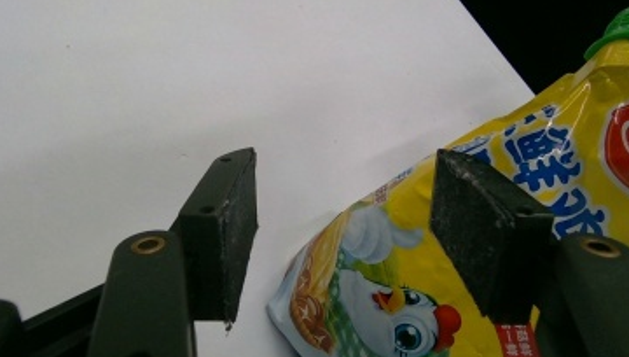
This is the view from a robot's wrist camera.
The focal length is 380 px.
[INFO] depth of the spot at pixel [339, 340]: 16.7 cm
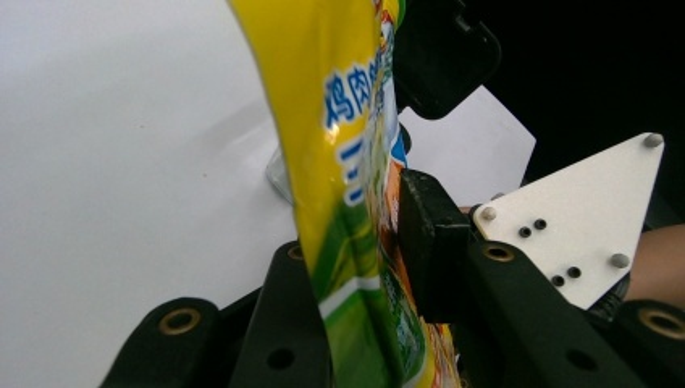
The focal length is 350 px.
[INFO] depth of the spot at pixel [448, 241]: 7.4 cm
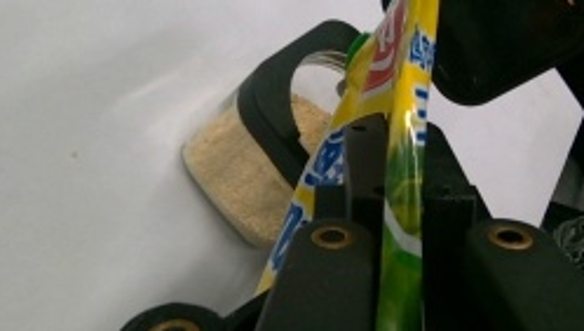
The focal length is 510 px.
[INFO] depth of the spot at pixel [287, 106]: 19.6 cm
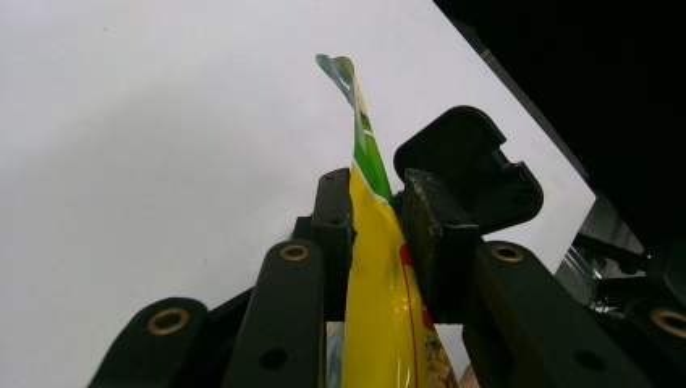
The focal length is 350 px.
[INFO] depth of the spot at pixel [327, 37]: 35.6 cm
